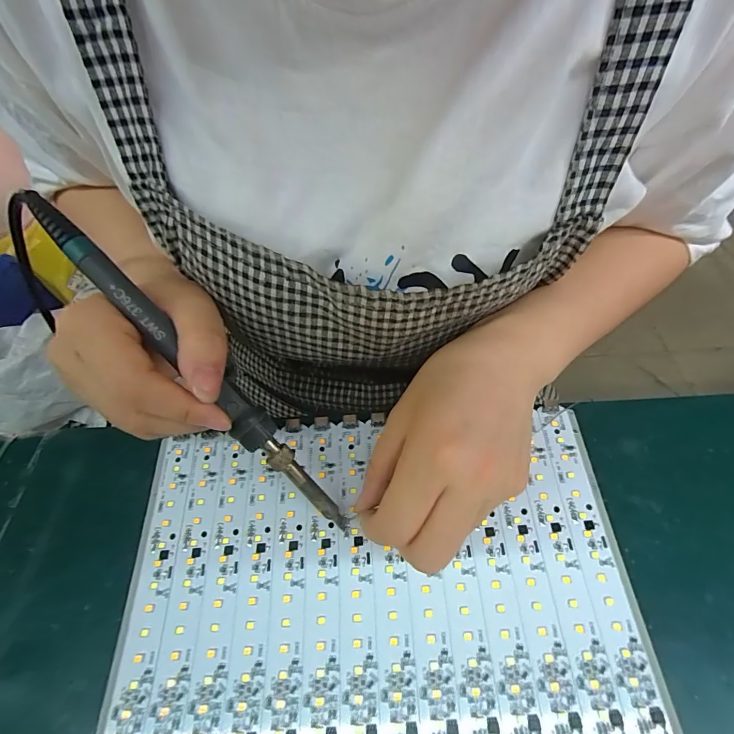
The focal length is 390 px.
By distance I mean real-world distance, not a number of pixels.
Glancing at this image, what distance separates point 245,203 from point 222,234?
0.065 ft

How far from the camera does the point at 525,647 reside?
0.174m

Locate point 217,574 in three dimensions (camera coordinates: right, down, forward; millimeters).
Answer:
(-77, 107, 200)

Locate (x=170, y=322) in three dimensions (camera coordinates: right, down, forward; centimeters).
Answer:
(-8.9, -2.0, 17.8)

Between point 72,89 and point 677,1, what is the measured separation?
243mm

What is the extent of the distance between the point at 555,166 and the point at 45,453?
12.99 inches

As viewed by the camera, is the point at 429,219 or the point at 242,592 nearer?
the point at 429,219

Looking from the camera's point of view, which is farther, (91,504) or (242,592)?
(91,504)

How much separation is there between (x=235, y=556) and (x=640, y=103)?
0.896 feet

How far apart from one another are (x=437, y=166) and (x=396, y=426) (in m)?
0.118

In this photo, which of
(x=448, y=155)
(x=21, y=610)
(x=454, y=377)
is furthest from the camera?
(x=21, y=610)

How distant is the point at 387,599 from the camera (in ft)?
0.618

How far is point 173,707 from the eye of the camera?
172 millimetres

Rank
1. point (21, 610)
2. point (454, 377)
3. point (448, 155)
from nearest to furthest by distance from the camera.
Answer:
point (448, 155) < point (454, 377) < point (21, 610)

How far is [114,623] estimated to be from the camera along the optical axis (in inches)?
7.59

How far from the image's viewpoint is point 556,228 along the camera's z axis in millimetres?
178

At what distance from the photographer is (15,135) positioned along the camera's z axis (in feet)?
0.858

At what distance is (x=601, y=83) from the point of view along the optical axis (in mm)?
145

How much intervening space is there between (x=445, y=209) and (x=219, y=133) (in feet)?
0.349

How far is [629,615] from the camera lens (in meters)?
0.177

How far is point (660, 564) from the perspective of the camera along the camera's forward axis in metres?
0.194

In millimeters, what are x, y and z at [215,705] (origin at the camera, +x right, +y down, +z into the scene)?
(-67, 151, 171)

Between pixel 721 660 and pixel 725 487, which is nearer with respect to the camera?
pixel 721 660
